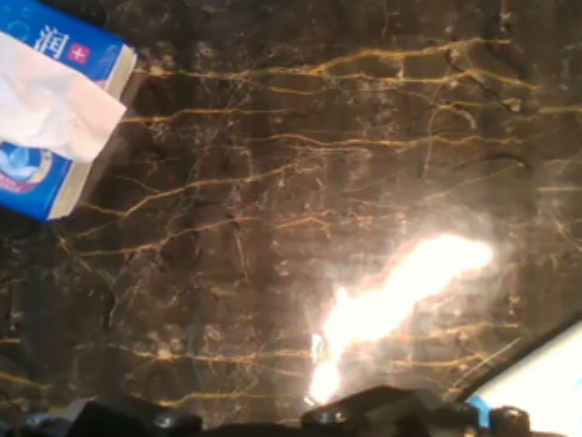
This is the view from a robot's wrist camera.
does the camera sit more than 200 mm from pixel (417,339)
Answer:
yes
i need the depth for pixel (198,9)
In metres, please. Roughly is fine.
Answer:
0.41 m
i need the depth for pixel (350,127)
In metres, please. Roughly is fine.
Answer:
0.42 m
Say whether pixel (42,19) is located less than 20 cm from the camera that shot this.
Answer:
no
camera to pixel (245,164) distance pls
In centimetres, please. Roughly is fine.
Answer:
42 cm
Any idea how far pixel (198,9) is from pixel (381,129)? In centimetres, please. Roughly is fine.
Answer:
11 cm
